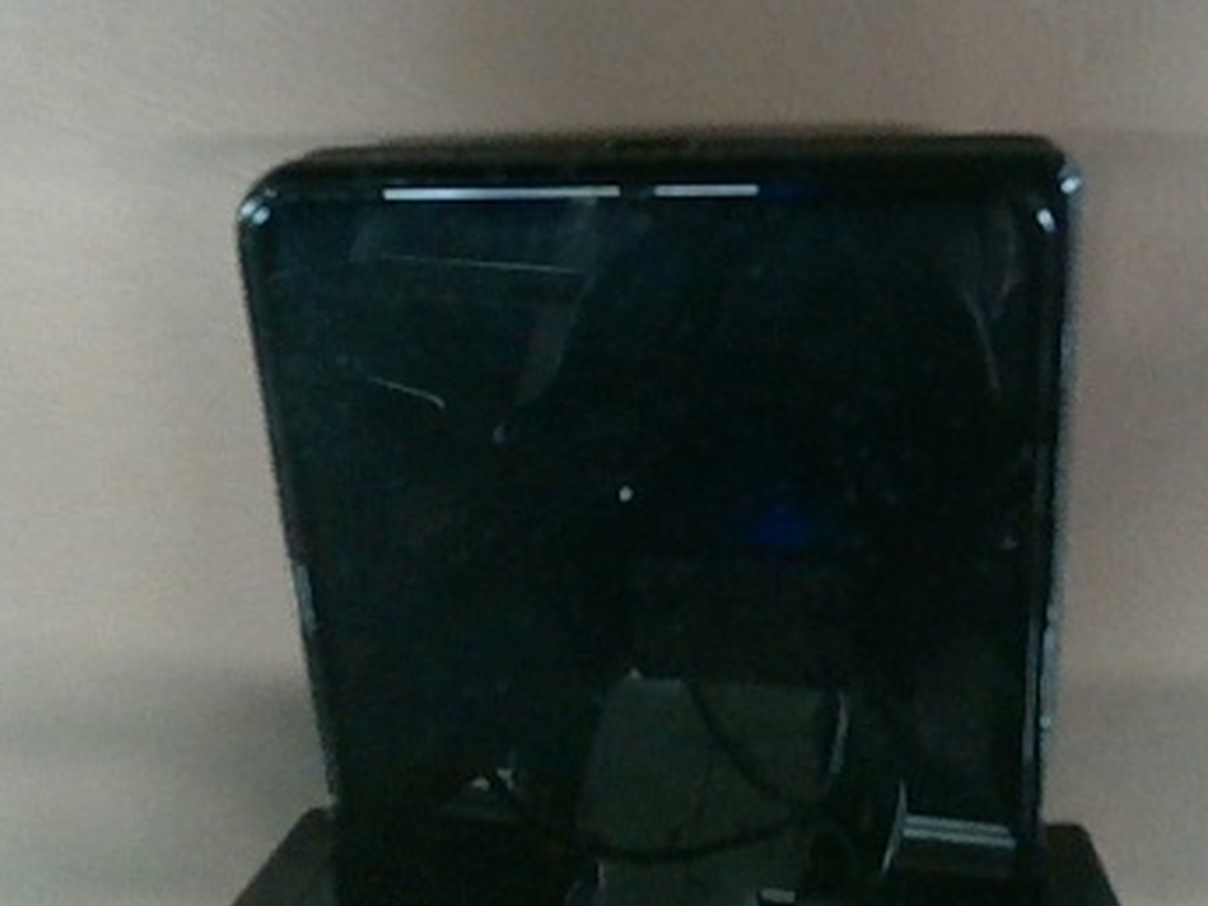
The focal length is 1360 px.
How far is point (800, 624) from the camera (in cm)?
12.6
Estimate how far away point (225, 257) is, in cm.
13.2
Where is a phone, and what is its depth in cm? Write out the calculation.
Location: (667, 428)
Edge pixels: (309, 673), (1048, 673)
Size in the image = 1048 - 309 = 739 px
Physical size ≈ 7.1 cm
Depth = focal length · physical size / size in the image = 1360 · 7.1 / 739 = 13.1 cm
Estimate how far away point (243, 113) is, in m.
0.127
